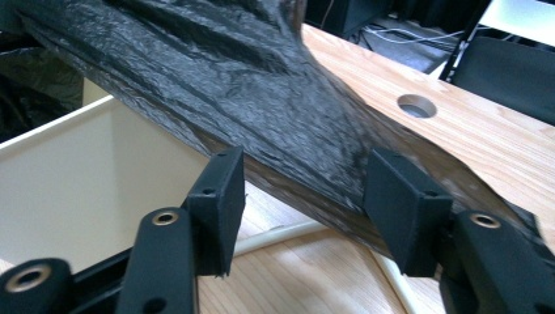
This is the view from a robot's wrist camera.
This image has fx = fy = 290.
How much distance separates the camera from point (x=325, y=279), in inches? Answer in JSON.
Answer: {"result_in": 8.6}
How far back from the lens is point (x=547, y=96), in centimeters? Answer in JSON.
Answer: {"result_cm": 68.6}
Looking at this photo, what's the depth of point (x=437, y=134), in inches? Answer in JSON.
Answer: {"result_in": 13.1}
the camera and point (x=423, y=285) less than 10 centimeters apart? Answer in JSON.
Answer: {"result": false}
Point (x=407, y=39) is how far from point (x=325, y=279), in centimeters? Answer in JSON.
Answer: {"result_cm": 199.1}
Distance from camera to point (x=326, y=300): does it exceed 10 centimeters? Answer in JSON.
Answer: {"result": true}
